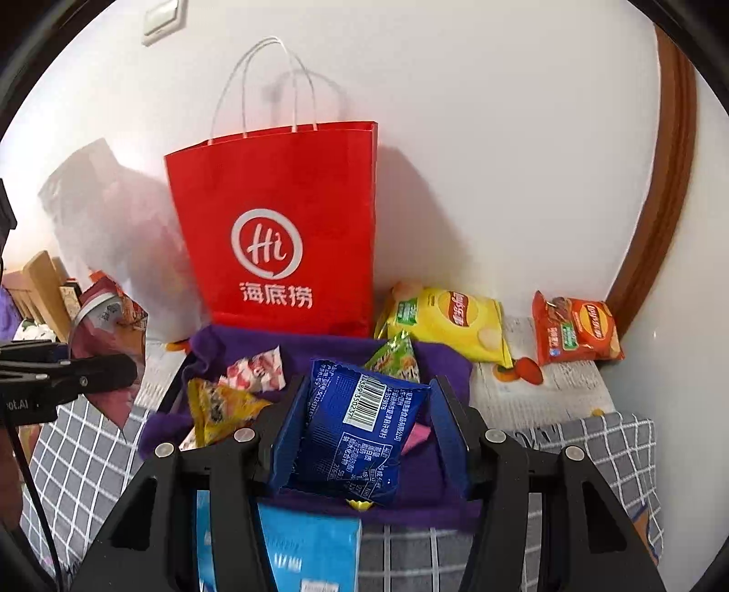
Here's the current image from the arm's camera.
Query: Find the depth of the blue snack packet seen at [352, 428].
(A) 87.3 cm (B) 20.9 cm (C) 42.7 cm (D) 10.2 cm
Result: D
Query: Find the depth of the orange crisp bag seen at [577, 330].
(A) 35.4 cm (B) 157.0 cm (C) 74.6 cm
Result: A
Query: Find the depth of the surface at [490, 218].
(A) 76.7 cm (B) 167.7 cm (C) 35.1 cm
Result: C
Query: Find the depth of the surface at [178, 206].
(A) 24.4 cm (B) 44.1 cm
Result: A
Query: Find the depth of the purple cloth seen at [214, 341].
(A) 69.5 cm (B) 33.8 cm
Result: B
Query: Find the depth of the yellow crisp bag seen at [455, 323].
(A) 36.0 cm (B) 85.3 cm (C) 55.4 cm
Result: A
